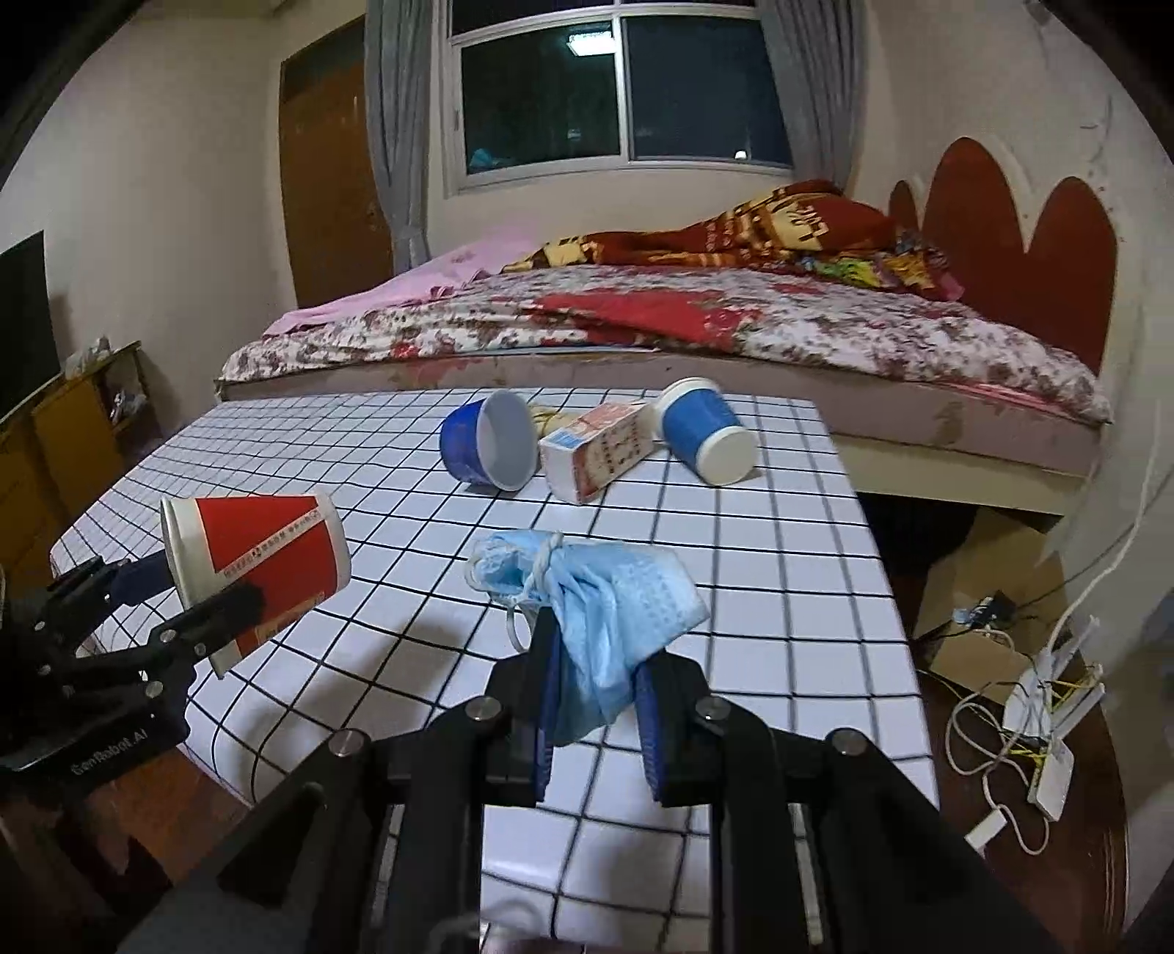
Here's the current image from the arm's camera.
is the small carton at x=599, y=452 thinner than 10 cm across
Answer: Yes.
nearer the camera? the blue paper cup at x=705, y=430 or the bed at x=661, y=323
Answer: The blue paper cup is nearer the lens.
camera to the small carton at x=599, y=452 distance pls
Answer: 354 mm, roughly.
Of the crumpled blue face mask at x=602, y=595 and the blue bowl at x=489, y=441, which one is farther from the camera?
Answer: I think the blue bowl.
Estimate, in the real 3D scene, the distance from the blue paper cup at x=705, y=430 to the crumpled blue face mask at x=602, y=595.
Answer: approx 263 mm
